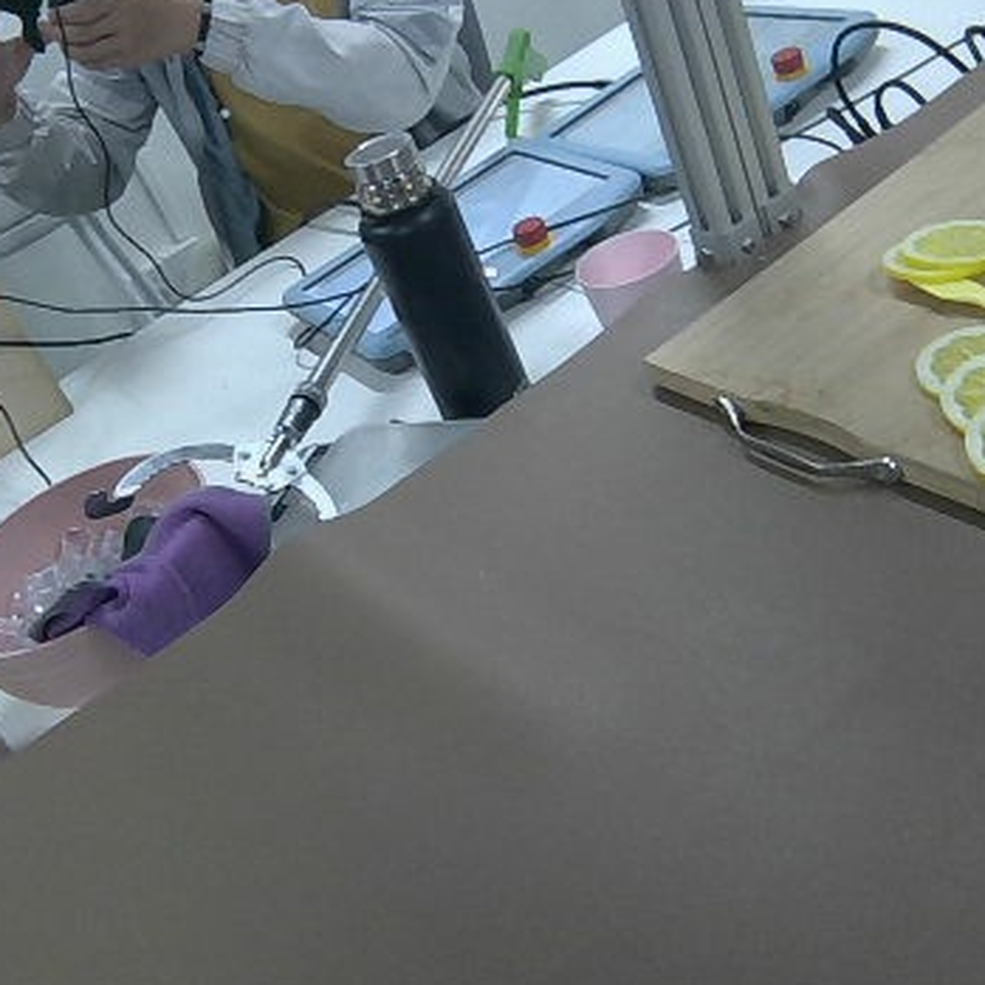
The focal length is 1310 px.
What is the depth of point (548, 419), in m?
0.760
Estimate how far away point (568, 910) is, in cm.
48.8
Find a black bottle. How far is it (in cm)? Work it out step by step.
Position in the image: (416, 235)
Edge pixels: (386, 296), (476, 255)
Size in pixels = √((476 - 386)² + (296 - 255)²) = 99 px
Actual size ≈ 6.8 cm
Depth = focal length × actual size / size in pixels = 1310 × 6.8 / 99 = 90.0 cm
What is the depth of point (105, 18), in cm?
124.3
